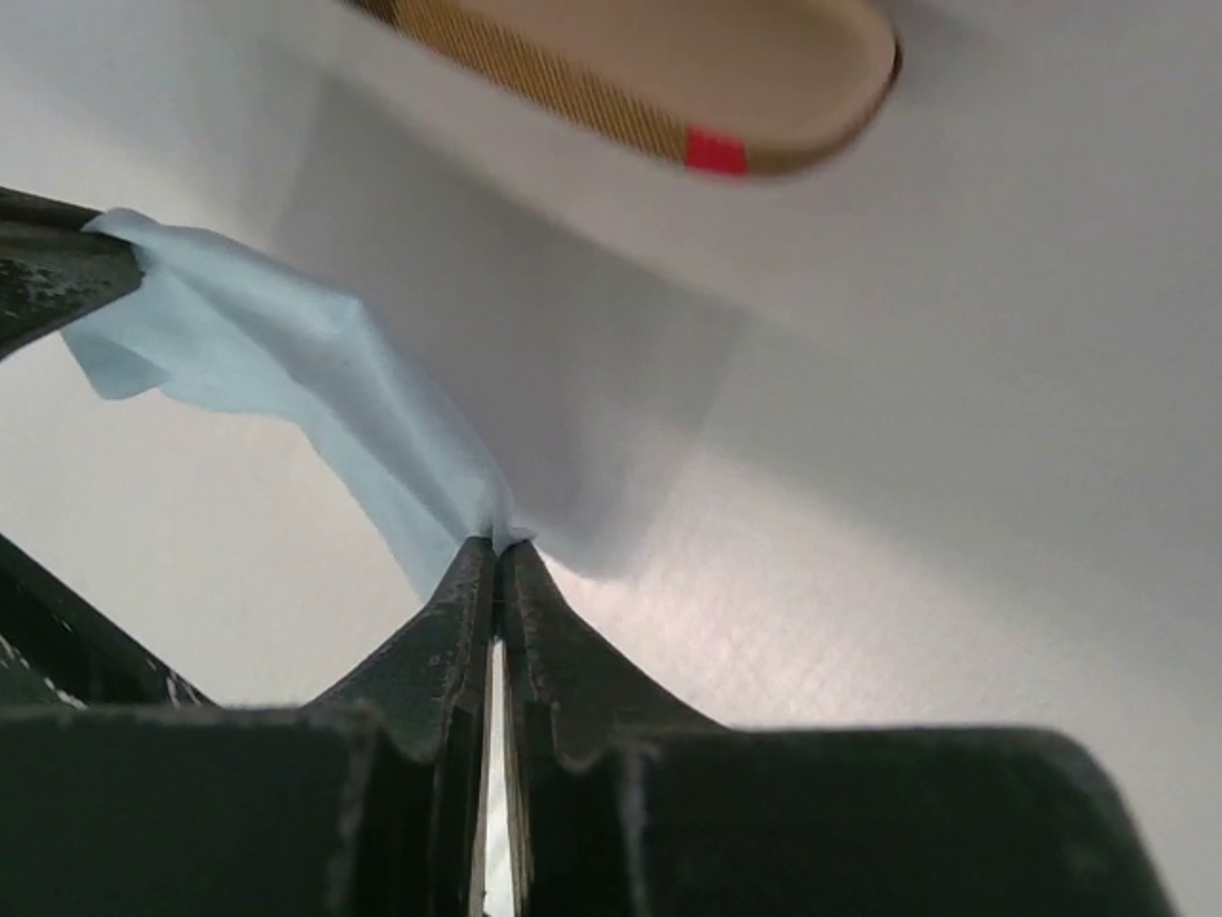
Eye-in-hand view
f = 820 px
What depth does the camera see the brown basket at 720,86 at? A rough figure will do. I'd estimate 0.13 meters.
